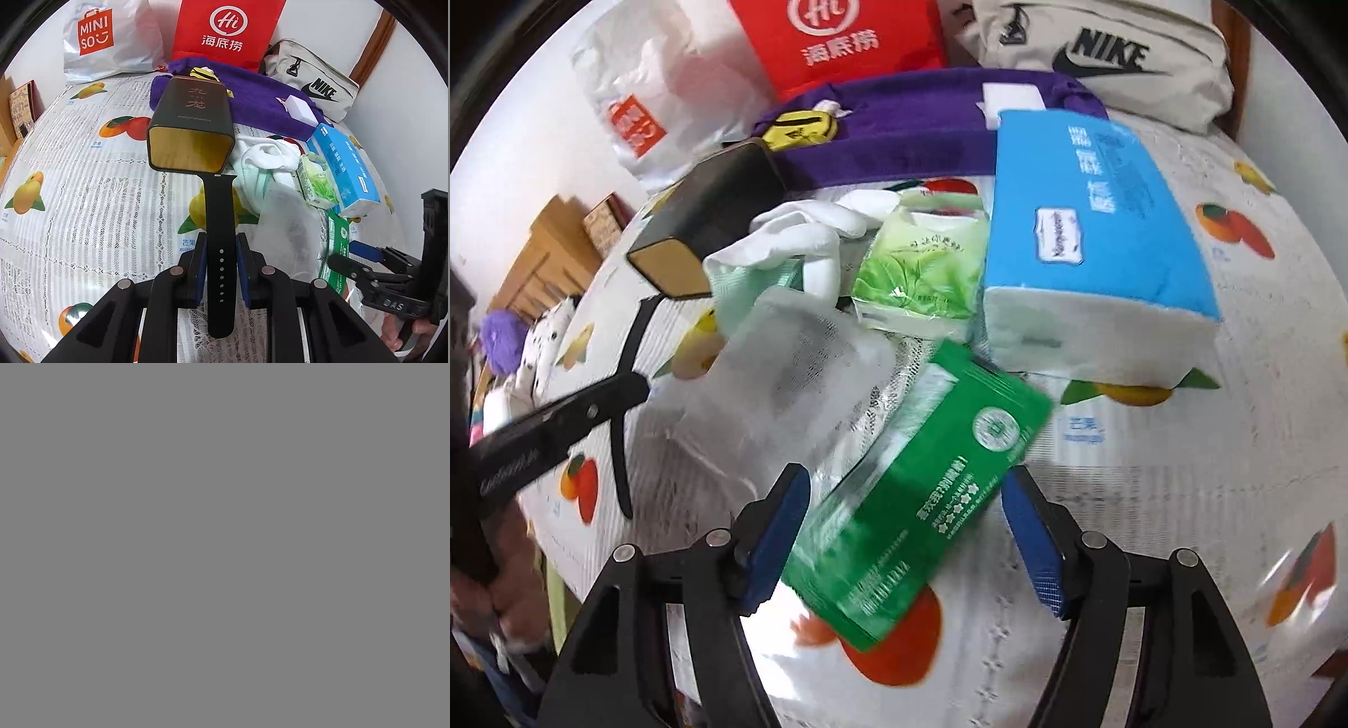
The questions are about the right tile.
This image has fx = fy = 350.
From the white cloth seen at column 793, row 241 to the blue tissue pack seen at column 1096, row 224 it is 6 inches.
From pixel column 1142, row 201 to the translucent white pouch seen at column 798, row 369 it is 7 inches.
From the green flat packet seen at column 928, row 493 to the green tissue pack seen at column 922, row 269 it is 4 inches.
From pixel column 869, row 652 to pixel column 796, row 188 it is 12 inches.
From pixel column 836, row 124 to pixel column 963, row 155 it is 7 inches.
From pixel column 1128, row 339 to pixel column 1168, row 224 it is 2 inches.
